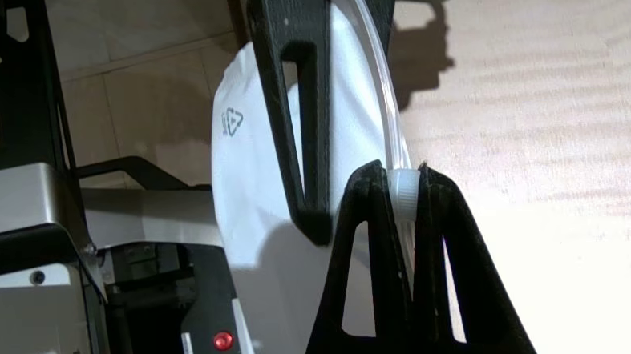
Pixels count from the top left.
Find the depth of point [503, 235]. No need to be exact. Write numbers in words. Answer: twenty-three centimetres
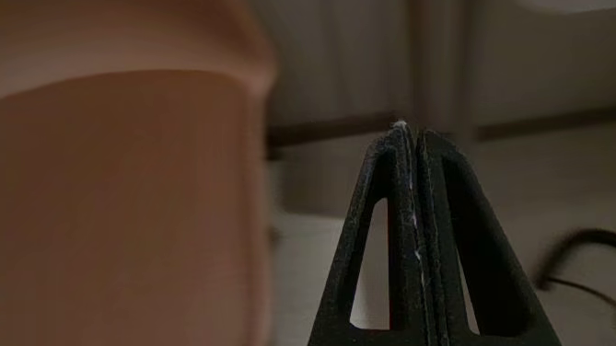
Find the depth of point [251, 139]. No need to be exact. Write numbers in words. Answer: fifty-five centimetres
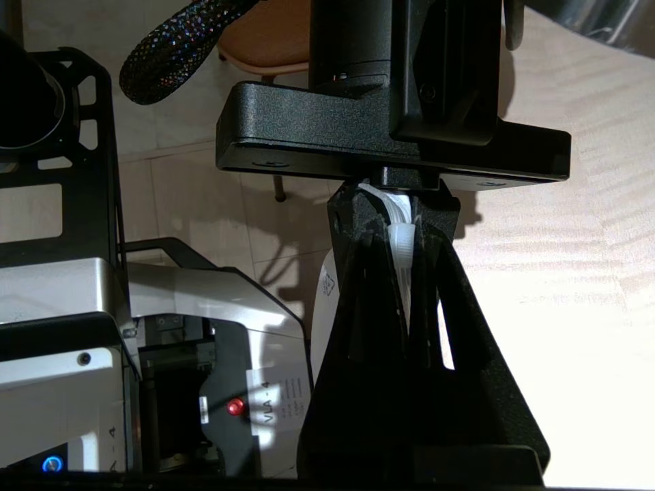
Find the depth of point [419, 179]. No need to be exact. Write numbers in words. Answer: twelve centimetres
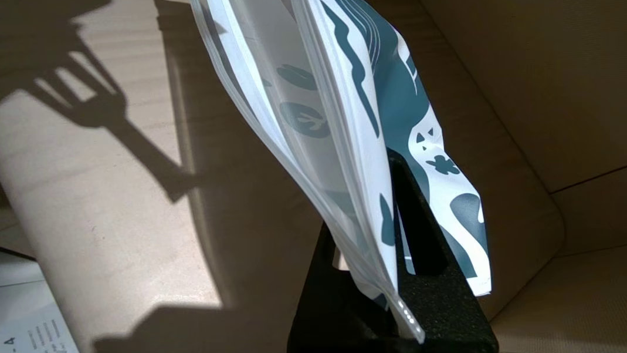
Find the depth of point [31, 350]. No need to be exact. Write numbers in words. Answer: sixty centimetres
